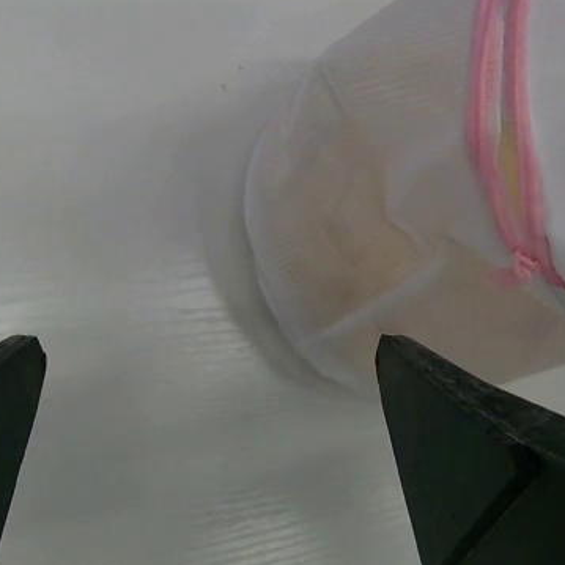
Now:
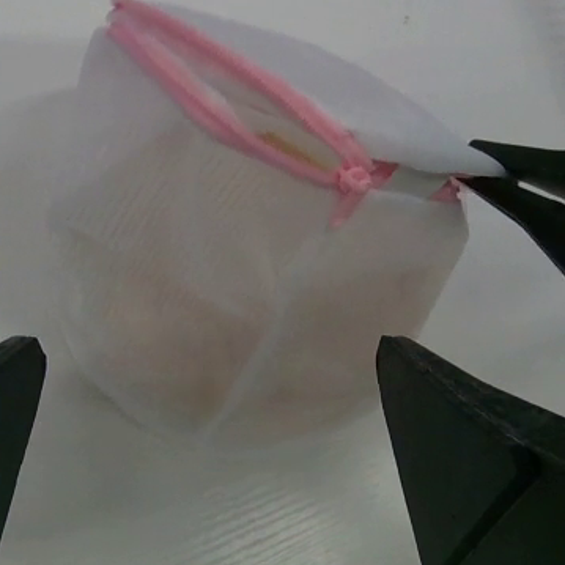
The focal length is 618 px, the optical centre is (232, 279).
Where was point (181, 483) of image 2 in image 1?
[212, 512]
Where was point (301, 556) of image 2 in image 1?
out of view
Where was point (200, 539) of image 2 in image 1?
out of view
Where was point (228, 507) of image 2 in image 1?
[254, 543]
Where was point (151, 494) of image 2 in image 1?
[181, 519]
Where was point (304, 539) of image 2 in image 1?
out of view
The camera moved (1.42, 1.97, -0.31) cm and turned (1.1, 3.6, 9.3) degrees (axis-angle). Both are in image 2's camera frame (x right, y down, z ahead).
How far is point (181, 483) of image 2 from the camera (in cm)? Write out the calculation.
Same point in image 1: (212, 512)
Lens distortion: small
Corrected for the turn = (212, 512) rotated by (-1.1, -3.6, -9.3) degrees = (212, 529)
Shift in y = 529 - 483 = 46 px
Pixels from centre = 529 - 279 = 250 px
Depth = (focal length * move down - pixels from centre * move ahead) / shift = (618 * 1.97 - 250 * (-0.31)) / 46 = (1217.46 - (-77.5)) / 46 = 1294.96 / 46 = 28.2 cm
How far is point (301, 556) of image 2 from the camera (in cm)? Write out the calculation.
Same point in image 1: out of view, so can't triangulate
Depth by eye ~ 28.9 cm
